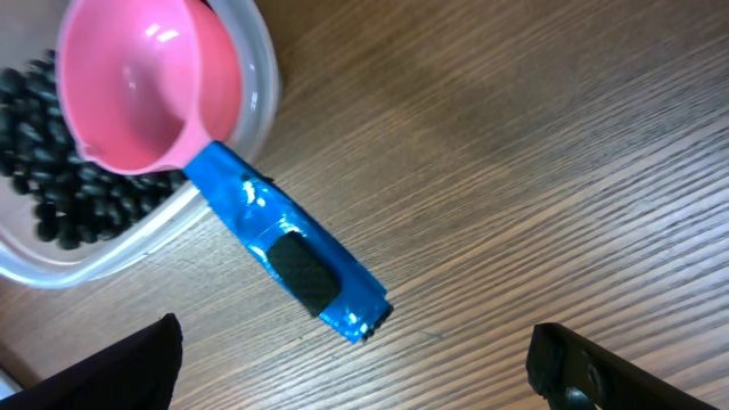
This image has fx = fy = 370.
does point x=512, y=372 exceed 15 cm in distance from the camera yes
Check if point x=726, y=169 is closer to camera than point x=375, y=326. no
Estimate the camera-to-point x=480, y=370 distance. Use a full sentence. The distance between the lens and point x=480, y=370 is 22.5 cm.
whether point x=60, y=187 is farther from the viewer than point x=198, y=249 no
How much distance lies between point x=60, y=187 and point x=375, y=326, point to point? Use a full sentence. The distance of point x=60, y=187 from point x=375, y=326 is about 16.3 cm.
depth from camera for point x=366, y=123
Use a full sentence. From where the picture was taken, point x=366, y=123 is about 19.1 cm away.
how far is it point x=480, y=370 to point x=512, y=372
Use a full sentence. Measured point to point, point x=480, y=370 and point x=512, y=372 are 1.9 cm apart.
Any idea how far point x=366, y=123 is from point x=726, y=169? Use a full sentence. The distance from point x=366, y=123 to point x=726, y=169 is 17.3 cm.
